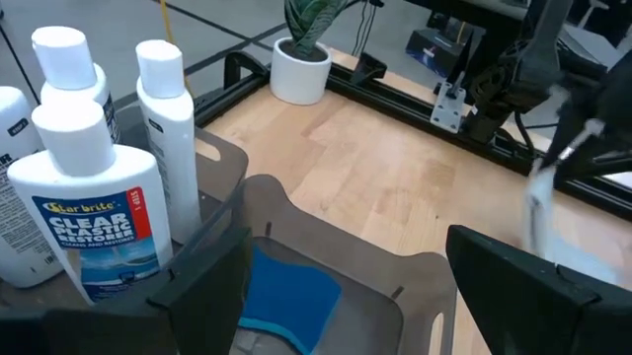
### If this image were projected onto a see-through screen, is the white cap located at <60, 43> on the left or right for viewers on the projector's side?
left

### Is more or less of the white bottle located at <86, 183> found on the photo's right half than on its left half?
less

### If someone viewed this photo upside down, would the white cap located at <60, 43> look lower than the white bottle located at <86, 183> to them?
yes

